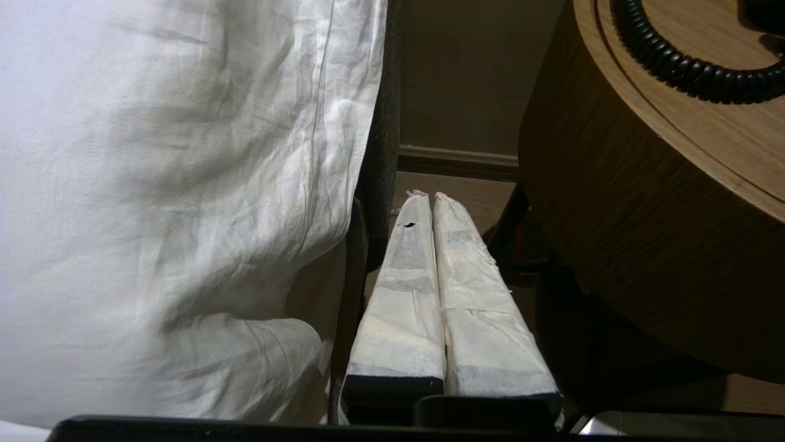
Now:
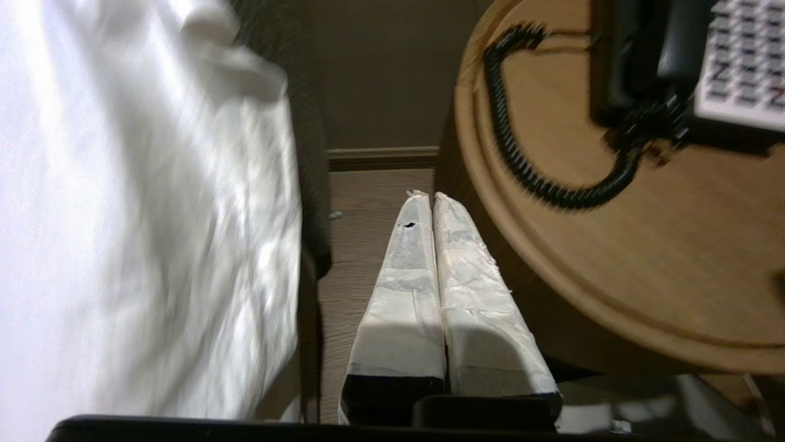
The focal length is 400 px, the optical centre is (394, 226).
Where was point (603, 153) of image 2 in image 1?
[758, 54]
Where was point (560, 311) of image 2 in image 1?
[698, 225]
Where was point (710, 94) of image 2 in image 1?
out of view
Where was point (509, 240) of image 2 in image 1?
[636, 119]
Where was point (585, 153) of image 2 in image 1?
[735, 51]
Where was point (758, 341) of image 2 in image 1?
out of view
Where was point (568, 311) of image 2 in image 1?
[713, 219]
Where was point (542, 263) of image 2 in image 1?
[682, 144]
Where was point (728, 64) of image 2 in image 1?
out of view
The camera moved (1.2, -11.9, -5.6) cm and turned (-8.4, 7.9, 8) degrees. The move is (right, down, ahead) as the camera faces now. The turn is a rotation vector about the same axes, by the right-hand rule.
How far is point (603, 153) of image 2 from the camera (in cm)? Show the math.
Same point in image 1: (758, 54)
Lens distortion: small
Corrected for the turn = (758, 54) rotated by (8.4, -7.9, -8) degrees = (663, -43)
Parallax in y = -43 - 153 = -196 px
Pixels from centre = -43 - 226 = -269 px
Depth = (focal length · move down - pixels from centre · move ahead) / parallax = (400 · (-11.9) - (-269) · (-5.6)) / (-196) = (-4760 - 1506.4) / (-196) = -6266.4 / (-196) = 32.0 cm
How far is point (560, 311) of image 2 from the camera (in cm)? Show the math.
Same point in image 1: (698, 225)
Lens distortion: small
Corrected for the turn = (698, 225) rotated by (8.4, -7.9, -8) degrees = (617, 133)
Parallax in y = 133 - 311 = -178 px
Pixels from centre = 133 - 226 = -93 px
Depth = (focal length · move down - pixels from centre · move ahead) / parallax = (400 · (-11.9) - (-93) · (-5.6)) / (-178) = (-4760 - 520.8) / (-178) = -5280.8 / (-178) = 29.7 cm
